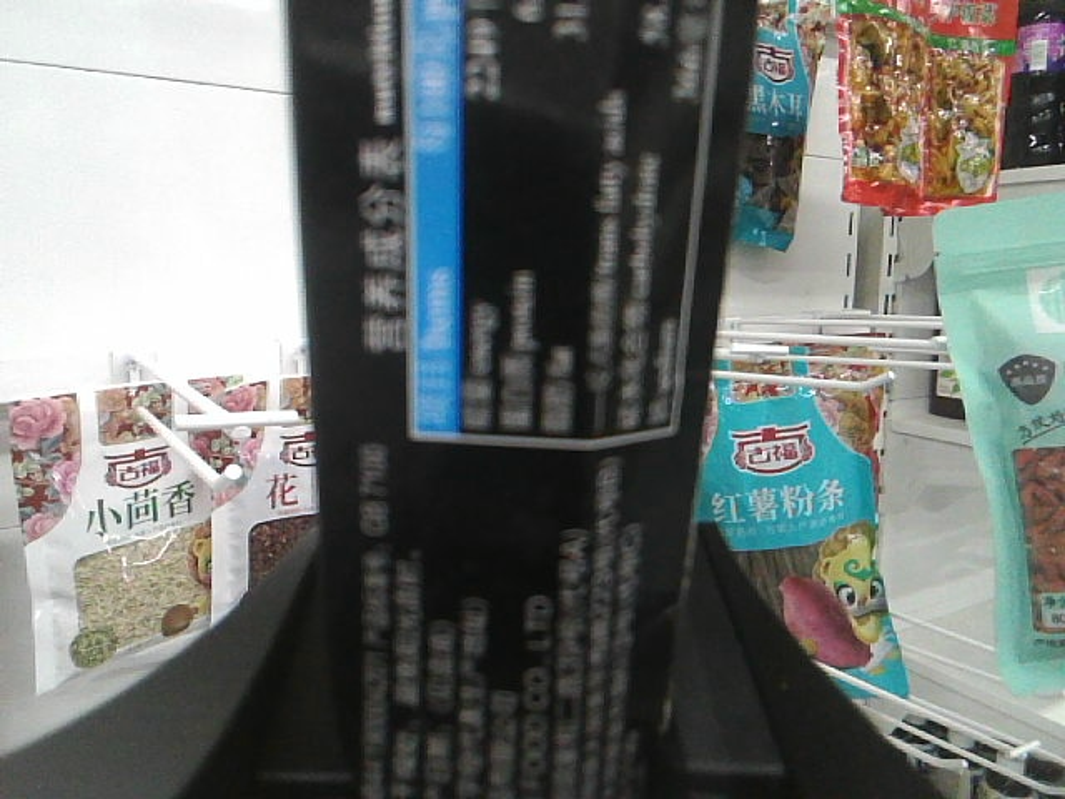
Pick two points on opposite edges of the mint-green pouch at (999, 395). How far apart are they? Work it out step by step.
Physical size ~ 18.6 cm
Edge pixels: (999, 203), (999, 660)
Size in the image = 660 - 203 = 457 px
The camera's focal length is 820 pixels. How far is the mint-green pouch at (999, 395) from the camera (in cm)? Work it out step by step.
Distance from the camera = focal length * physical size / size in the image = 820 * 18.6 / 457 = 33.4 cm
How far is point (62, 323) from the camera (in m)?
0.538
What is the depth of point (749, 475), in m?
0.808
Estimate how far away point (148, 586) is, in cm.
52.5
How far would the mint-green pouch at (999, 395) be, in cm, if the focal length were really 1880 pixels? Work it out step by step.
Distance from the camera = focal length * physical size / size in the image = 1880 * 18.6 / 457 = 76.5 cm
